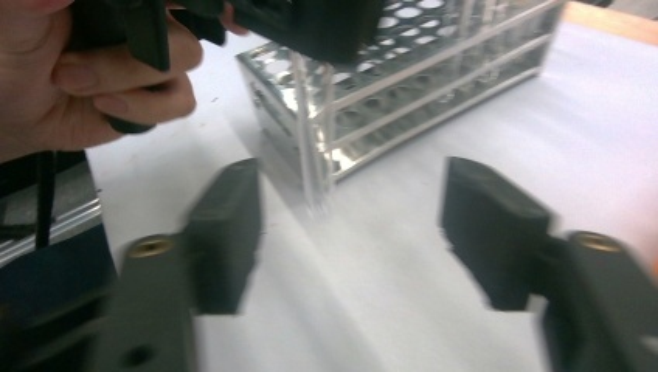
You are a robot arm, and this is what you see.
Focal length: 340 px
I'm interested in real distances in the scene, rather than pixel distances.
Q1. Say how far the spot at pixel (588, 98) is from the spot at pixel (362, 157).
A1. ~8.1 inches.

Q2. The spot at pixel (588, 98) and the spot at pixel (539, 219): which of them is farther from the lens?
A2. The spot at pixel (588, 98).

Q3. From this vantage point, how far off is the spot at pixel (343, 95)?
A3. ~8.1 inches.

Q4. Determine whether the spot at pixel (362, 157) is positioned at a distance of less than 22 inches from the camera. True or false?
A4. True.

Q5. In this picture, how far from the camera is the spot at pixel (412, 237)?
A5. ~8.6 inches.

